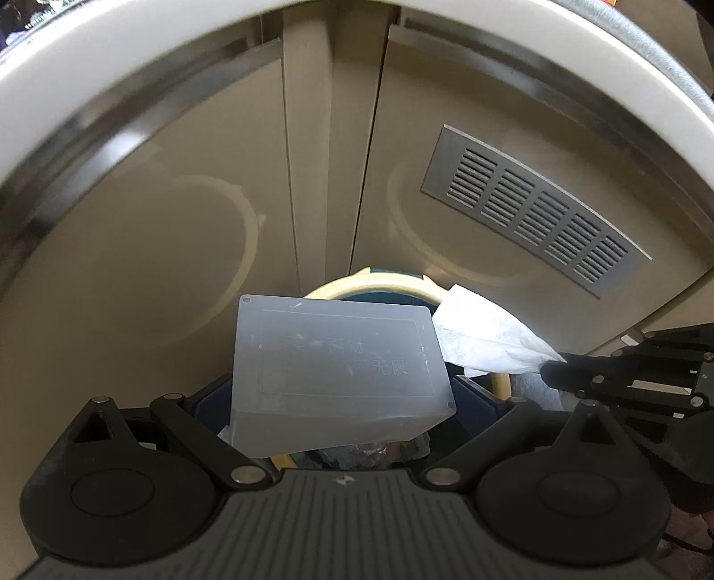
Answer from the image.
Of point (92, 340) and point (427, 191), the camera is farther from point (427, 191).
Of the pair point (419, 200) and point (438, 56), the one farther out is point (419, 200).
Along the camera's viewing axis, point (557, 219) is 24.9 cm out.
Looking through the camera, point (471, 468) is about 6.2 cm away.
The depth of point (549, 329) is 36.7 cm.
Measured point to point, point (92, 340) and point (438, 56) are 30.0 cm apart.
